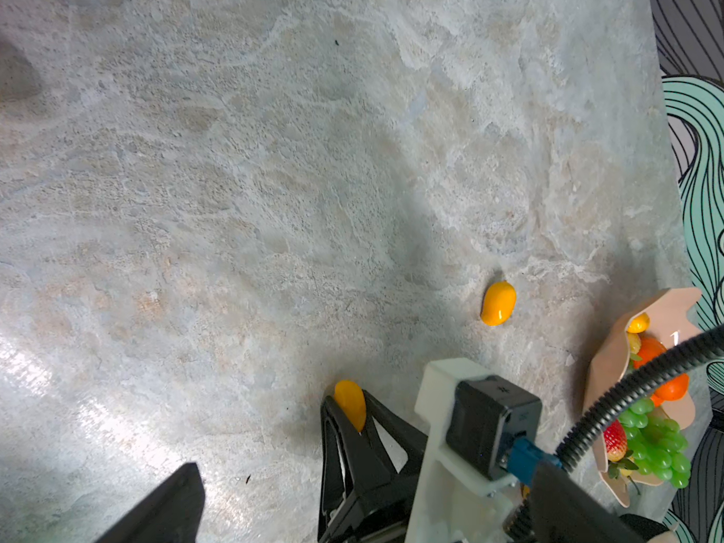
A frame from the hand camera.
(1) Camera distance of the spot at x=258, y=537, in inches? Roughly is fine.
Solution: 10 inches.
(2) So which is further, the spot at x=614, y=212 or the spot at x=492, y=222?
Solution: The spot at x=614, y=212.
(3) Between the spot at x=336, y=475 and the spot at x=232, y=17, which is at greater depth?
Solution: The spot at x=336, y=475.
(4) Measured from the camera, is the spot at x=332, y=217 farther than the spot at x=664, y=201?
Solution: No.
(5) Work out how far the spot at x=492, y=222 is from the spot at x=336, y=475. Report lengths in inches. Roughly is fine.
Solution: 9 inches.
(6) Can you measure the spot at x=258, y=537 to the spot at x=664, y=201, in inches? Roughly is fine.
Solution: 24 inches.
